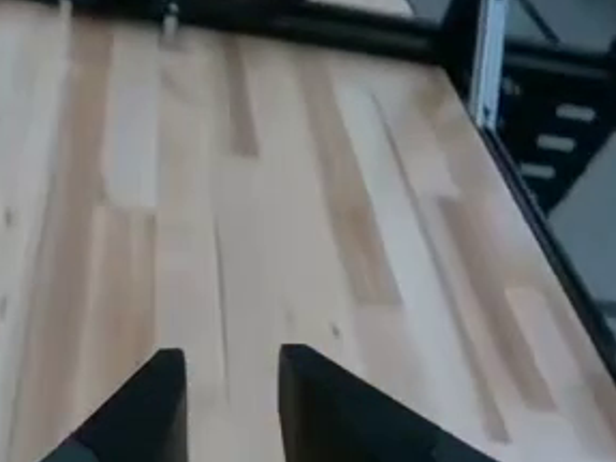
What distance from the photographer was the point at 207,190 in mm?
538

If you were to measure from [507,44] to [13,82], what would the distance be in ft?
1.862

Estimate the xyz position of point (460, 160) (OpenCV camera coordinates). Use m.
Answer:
(0.135, -0.065, 0.684)

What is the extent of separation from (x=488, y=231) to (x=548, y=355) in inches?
5.04

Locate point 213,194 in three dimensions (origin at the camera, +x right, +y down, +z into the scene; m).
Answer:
(-0.074, -0.028, 0.536)

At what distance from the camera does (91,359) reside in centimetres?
38.9

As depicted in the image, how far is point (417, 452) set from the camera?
0.237 ft

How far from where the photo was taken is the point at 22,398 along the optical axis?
0.354m

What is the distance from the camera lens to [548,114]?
0.889 meters

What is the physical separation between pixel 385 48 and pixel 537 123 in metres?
0.217

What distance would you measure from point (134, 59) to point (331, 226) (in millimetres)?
262

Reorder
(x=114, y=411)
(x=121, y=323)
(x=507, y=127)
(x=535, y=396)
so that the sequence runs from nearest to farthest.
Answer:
1. (x=114, y=411)
2. (x=121, y=323)
3. (x=535, y=396)
4. (x=507, y=127)

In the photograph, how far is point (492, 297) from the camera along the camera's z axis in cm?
54.6

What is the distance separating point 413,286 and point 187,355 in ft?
0.616

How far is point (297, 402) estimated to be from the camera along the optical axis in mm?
94

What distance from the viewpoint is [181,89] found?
2.083ft

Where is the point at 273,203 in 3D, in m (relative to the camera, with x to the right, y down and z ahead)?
(-0.029, -0.022, 0.550)

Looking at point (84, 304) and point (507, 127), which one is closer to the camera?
point (84, 304)

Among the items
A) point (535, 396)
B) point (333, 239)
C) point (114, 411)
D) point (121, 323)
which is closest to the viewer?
point (114, 411)

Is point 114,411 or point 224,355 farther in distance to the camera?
point 224,355

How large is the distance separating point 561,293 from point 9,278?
1.340 feet

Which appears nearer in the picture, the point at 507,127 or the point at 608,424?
the point at 608,424

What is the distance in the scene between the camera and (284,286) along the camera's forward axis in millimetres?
485
